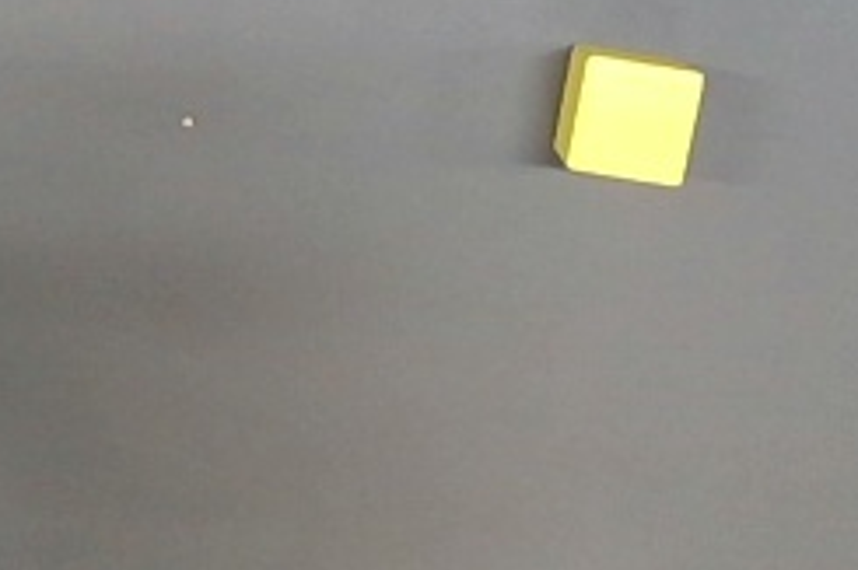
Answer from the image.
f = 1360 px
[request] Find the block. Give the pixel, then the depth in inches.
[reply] (x=632, y=113), 22.1 in
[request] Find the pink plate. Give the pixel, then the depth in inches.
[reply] pink plate not visible
